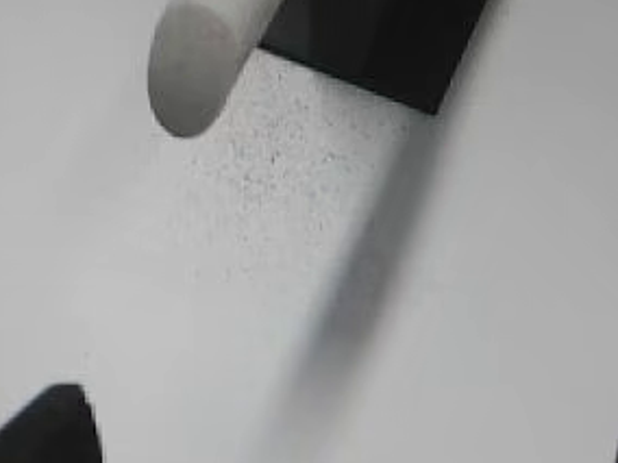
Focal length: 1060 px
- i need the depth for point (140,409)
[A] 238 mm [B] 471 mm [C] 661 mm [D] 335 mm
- D
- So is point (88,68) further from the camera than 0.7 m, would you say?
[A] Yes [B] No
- B
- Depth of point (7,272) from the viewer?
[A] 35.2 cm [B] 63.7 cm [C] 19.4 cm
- A
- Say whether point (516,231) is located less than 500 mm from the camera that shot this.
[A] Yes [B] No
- A
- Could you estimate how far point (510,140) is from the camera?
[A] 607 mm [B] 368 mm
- B
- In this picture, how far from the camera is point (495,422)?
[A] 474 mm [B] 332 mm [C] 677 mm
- B
